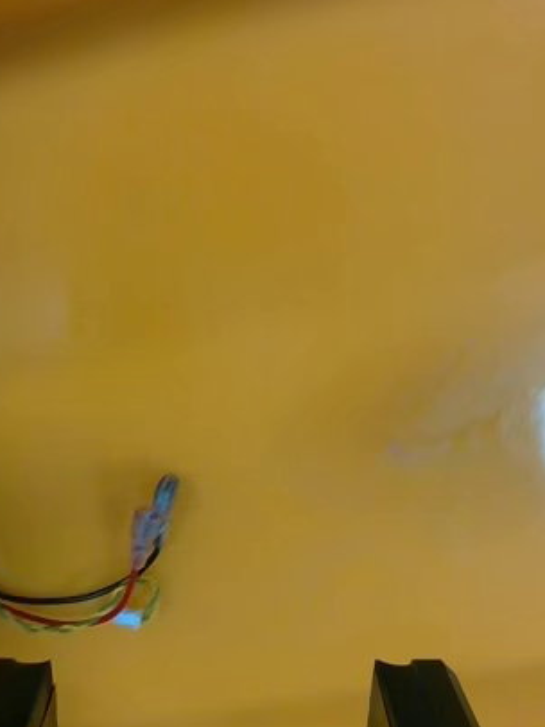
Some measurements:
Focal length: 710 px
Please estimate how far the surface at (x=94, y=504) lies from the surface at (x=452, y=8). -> 150 millimetres
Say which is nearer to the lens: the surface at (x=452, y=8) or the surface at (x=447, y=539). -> The surface at (x=452, y=8)
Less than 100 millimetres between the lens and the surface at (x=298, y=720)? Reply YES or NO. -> NO
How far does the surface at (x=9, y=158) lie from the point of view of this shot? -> 147 millimetres
